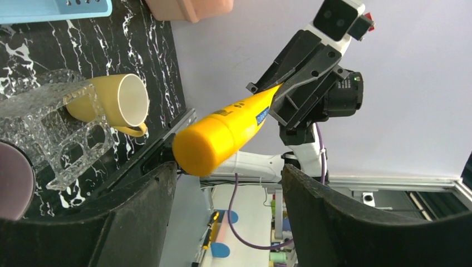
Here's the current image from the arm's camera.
Query: What's the approach distance from the fingertips to the yellow cup located at [130, 102]? Report lengths in millimetres.
Result: 210mm or so.
Query: From the wrist camera, does the yellow cup located at [130, 102] show up left or right of the gripper?
Result: The yellow cup located at [130, 102]? left.
Query: How much lateral travel brings the tool tip in line with the yellow tube located at [212, 139]? Report lengths in millimetres.
Result: 8mm left to line up with the yellow tube located at [212, 139].
